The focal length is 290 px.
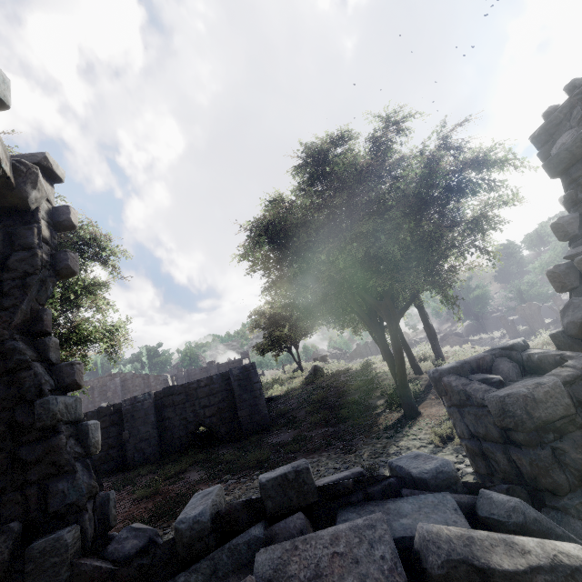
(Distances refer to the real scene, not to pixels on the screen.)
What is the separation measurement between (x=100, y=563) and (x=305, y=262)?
8.36m

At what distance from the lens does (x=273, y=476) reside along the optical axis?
9.68ft

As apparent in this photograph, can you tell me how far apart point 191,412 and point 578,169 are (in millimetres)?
15267

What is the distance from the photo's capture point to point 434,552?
1.92 meters

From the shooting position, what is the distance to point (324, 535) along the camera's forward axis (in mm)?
2299

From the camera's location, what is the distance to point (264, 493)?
2877mm

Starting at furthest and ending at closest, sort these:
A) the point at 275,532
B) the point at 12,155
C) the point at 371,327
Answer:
the point at 371,327 → the point at 12,155 → the point at 275,532

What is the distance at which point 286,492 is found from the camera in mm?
2891

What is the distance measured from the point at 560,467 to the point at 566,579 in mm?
1483

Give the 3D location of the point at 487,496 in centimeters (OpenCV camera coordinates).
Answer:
(180, 188, 265)

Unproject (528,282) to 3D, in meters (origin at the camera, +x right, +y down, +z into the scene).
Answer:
(42.24, -1.53, 51.69)

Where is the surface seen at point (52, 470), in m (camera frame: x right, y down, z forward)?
(-2.55, 1.92, 3.11)

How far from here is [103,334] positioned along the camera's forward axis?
12.3 m

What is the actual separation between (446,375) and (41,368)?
5.38m

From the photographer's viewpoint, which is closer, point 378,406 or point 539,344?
point 378,406

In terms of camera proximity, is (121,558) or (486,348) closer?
(121,558)

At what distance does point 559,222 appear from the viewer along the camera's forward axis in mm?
5000

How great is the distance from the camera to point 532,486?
3.13m

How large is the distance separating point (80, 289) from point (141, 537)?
9.80 meters

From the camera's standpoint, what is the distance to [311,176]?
9.88 m

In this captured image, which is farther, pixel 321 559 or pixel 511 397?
pixel 511 397

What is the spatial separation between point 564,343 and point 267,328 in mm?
29605

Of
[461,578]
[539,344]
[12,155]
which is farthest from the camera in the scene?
[539,344]
